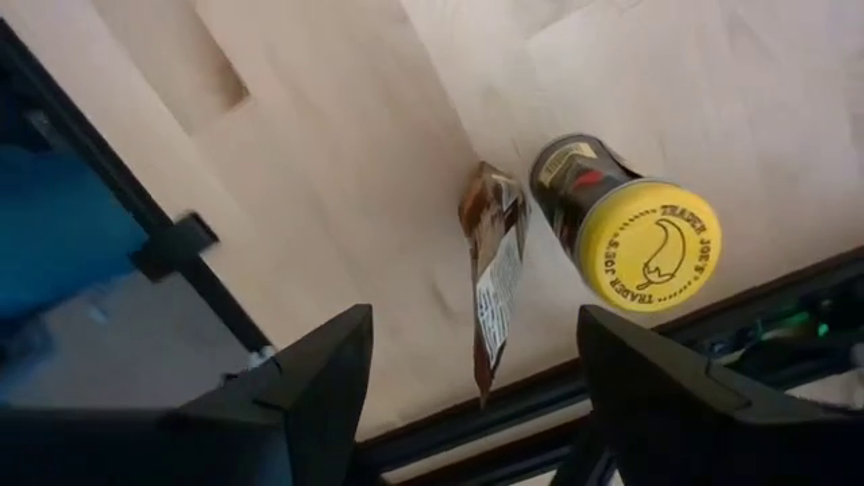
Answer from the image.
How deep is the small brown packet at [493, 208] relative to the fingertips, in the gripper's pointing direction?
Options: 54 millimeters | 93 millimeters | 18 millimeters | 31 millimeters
93 millimeters
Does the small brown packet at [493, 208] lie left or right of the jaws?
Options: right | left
right
